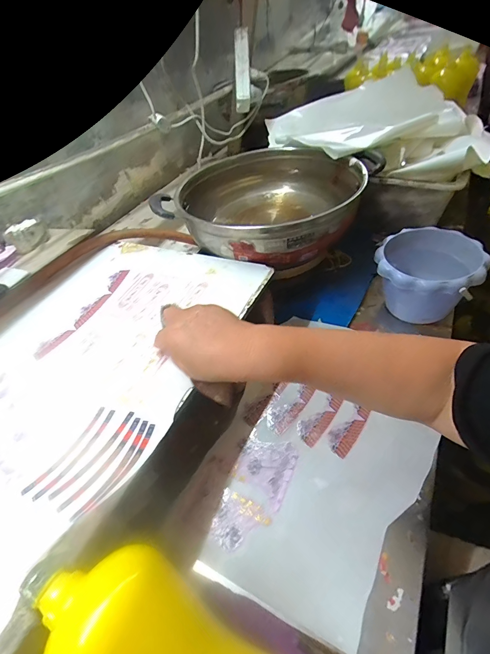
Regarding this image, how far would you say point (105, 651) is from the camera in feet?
0.73

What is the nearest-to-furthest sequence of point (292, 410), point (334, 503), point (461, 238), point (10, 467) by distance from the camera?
point (10, 467), point (334, 503), point (292, 410), point (461, 238)

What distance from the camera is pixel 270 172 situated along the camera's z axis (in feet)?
2.66

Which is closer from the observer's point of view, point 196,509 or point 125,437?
point 125,437

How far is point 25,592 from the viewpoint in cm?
25.1

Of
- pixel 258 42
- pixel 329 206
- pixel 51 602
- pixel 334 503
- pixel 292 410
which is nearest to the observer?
pixel 51 602

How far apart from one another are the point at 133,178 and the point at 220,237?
72.0 cm

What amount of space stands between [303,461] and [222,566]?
0.504 ft

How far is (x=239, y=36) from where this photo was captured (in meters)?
0.76

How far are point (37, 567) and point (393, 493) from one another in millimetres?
369

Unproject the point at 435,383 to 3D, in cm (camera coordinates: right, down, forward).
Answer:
(18.3, 5.4, 32.4)

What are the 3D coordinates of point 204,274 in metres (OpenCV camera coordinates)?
(-0.066, -0.085, 0.549)

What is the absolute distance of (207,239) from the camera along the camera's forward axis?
22.34 inches

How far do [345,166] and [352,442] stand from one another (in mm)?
499

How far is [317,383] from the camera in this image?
0.34m

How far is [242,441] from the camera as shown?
48.3 cm

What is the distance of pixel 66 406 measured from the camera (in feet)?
1.36

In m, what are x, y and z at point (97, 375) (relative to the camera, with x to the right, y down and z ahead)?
(-0.192, 0.063, 0.441)

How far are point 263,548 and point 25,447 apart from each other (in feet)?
0.97

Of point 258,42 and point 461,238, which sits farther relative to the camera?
point 258,42

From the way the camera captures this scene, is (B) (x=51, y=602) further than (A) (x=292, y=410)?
No

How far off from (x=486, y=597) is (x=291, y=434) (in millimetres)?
263

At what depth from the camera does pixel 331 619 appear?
0.34 meters
